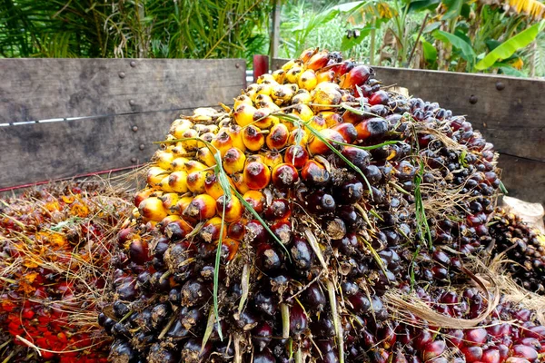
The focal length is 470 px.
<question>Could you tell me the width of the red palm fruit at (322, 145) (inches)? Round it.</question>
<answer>1</answer>
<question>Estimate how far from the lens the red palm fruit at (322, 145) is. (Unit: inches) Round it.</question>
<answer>21</answer>
